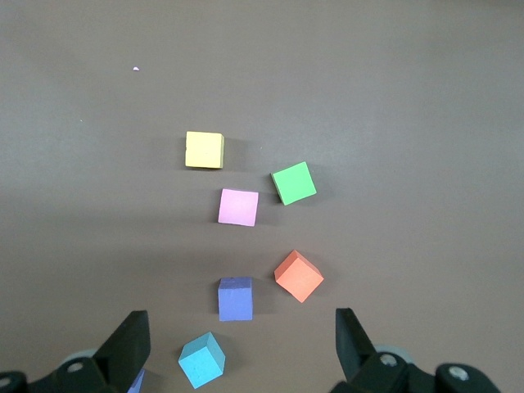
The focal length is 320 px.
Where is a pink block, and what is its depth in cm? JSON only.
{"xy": [239, 205], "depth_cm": 54.4}
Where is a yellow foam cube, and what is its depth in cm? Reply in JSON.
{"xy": [205, 146], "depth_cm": 52.8}
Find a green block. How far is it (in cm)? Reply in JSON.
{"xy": [293, 182], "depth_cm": 54.4}
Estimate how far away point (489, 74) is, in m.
0.592
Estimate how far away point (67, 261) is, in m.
0.604
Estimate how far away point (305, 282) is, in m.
0.561
